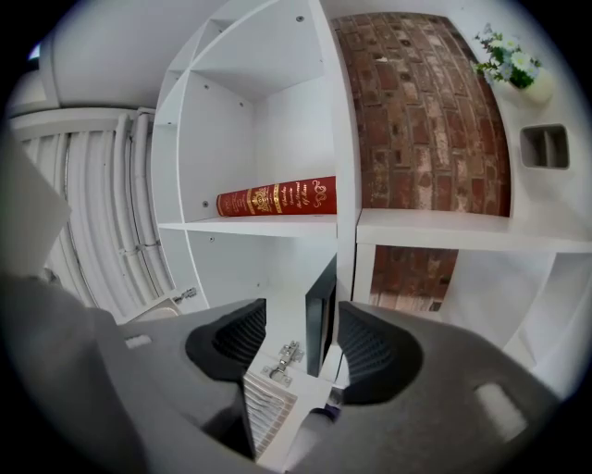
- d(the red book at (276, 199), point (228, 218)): 11.7 centimetres
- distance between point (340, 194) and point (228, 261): 36.3 centimetres
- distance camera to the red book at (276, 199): 21.9 centimetres
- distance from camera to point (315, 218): 16.5 centimetres
